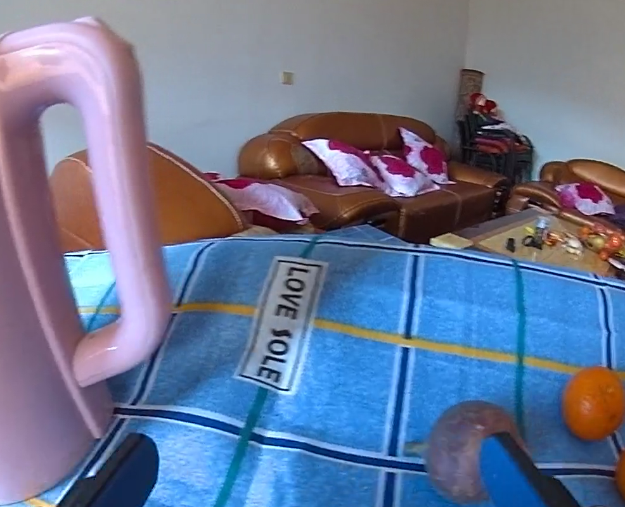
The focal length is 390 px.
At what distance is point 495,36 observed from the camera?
3.588 m

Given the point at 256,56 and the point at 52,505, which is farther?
the point at 256,56

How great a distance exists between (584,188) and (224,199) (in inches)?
125.80

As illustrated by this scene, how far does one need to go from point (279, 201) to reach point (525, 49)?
3.864 metres

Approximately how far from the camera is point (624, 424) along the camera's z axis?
182mm

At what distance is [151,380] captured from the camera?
8.54 inches

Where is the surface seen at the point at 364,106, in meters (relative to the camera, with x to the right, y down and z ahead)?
(0.417, -1.238, 3.052)

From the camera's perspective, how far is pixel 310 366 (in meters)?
0.218

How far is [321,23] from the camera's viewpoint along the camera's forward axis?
2.527m

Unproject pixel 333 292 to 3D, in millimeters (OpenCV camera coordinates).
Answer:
(13, 25, 252)

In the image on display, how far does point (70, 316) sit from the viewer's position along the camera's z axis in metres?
0.165

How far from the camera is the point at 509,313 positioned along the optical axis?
23.8cm

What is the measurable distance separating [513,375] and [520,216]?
1.977m

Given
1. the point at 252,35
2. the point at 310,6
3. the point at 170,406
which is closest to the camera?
the point at 170,406

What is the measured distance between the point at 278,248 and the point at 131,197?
15.3 centimetres

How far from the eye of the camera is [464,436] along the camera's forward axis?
145mm

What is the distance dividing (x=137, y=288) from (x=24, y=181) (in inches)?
2.81

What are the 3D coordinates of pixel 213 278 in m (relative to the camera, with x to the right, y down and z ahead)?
(-0.070, 0.017, 0.266)

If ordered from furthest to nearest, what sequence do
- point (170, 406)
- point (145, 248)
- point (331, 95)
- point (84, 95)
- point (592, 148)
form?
point (592, 148)
point (331, 95)
point (170, 406)
point (145, 248)
point (84, 95)

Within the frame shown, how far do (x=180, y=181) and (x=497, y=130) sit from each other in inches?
136.70

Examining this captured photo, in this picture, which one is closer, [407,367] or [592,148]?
[407,367]

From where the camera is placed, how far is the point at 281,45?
7.808 feet
